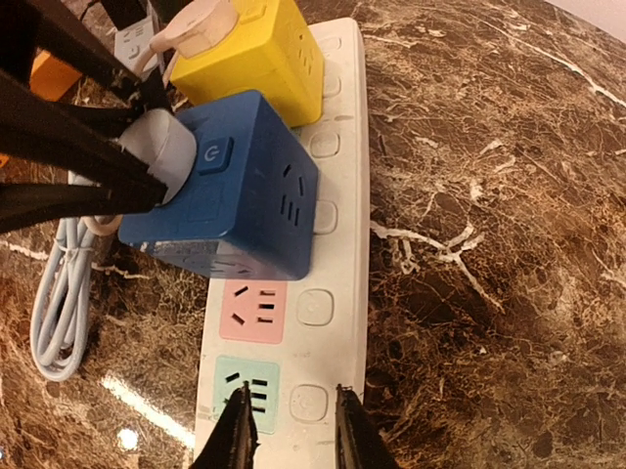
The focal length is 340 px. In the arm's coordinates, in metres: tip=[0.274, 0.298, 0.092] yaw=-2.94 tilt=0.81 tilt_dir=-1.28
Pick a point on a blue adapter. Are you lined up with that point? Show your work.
Blue adapter: pixel (238, 222)
Going straight down, the gripper lands at: (314, 392)
Offset right in the picture ≈ -0.018 m
Offset up in the picture ≈ 0.055 m
Picture right, in the arm's axes = (cos(yaw), sin(yaw)) = (cos(-2.94), sin(-2.94)) = (-0.980, -0.200)
Picture up, in the arm's axes = (-sin(yaw), cos(yaw)) = (0.200, -0.980)
Move = offset right × picture right + offset up × picture up = -0.018 × (-0.980, -0.200) + 0.055 × (0.200, -0.980) = (0.029, -0.050) m
Goal = tip + move = (0.274, 0.298) + (0.029, -0.050) = (0.303, 0.248) m
Distance to move = √(0.029² + (-0.050)²) = 0.058 m
Lined up (within 0.02 m)? 0.058 ≥ 0.02, so no
